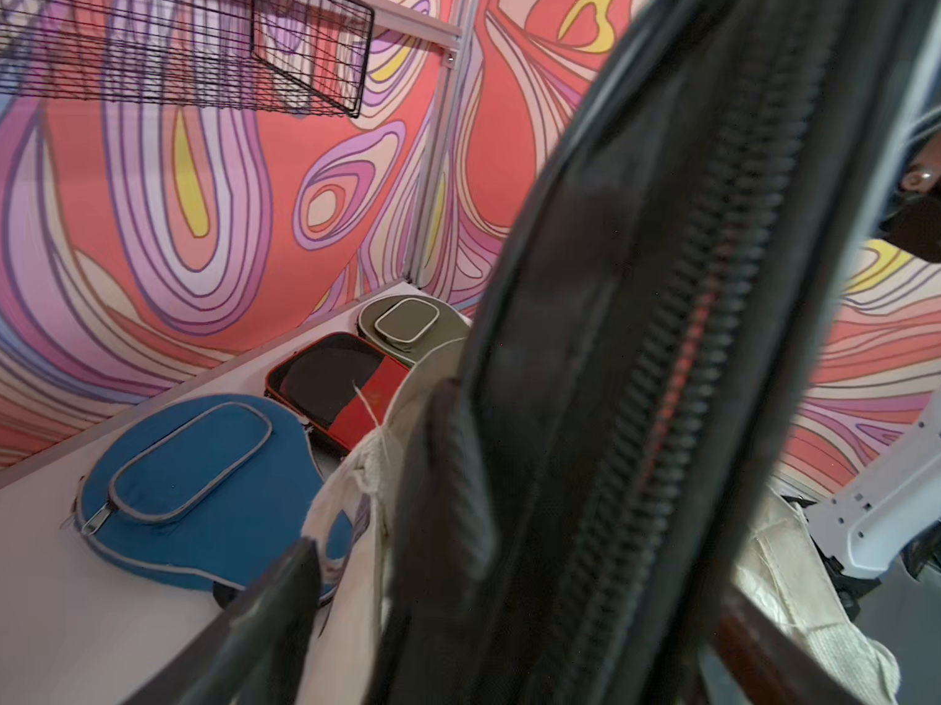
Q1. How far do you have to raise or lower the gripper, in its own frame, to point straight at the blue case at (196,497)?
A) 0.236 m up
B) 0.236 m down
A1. B) 0.236 m down

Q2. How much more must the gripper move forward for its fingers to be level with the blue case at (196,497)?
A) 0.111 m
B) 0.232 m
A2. B) 0.232 m

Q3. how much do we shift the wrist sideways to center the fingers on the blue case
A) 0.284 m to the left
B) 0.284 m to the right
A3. A) 0.284 m to the left

